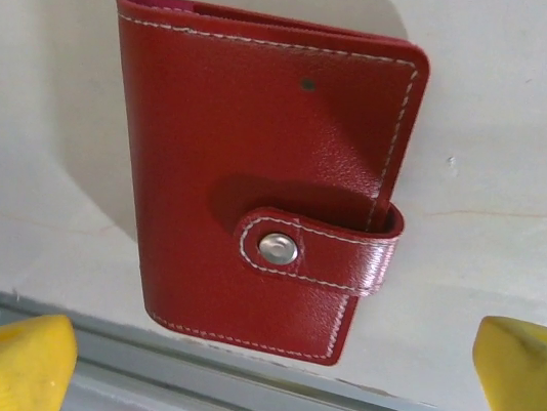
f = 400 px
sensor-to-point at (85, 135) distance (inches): 5.5
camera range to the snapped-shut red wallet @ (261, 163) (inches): 3.8
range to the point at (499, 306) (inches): 4.7
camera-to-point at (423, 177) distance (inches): 4.2
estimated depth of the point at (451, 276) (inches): 4.7
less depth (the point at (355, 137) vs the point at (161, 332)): point at (355, 137)
